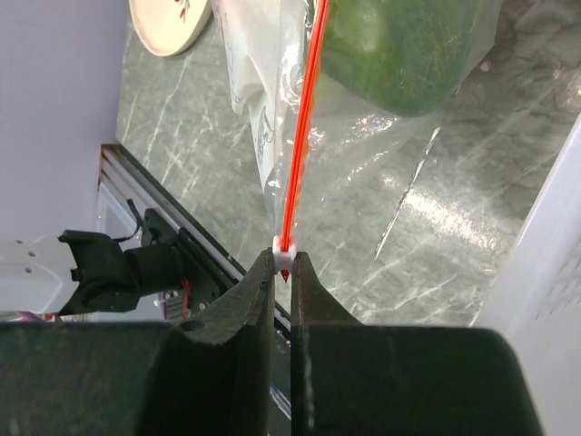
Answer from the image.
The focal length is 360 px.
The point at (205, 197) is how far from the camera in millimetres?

Seen from the camera, the point at (205, 197) lies at a depth of 433 mm.

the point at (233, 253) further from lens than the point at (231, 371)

yes

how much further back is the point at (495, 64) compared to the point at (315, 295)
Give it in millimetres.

Compared with the point at (315, 295), the point at (495, 64) is farther from the lens by 110 mm.

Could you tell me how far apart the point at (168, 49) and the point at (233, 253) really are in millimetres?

Measured in 3D, the distance from the point at (168, 49) to the point at (233, 253) is 263 mm.

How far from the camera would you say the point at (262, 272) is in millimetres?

The distance between the camera and the point at (262, 272) comes out to 118 mm.

